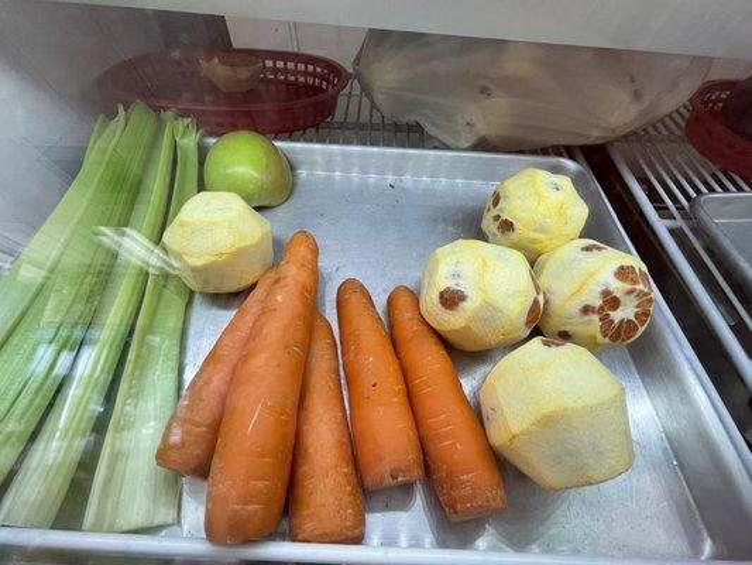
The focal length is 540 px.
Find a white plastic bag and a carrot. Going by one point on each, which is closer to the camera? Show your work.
White plastic bag: pixel (521, 89), depth ≈ 48.8 cm
Carrot: pixel (264, 407), depth ≈ 33.2 cm
Compare the depths: 33.2 < 48.8
Closer to the camera: carrot
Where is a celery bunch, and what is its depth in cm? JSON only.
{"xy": [146, 391], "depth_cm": 35.9}
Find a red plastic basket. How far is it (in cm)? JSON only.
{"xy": [229, 112], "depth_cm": 50.9}
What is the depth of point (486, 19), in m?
0.341
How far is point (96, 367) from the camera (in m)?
0.359
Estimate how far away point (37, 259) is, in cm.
38.6
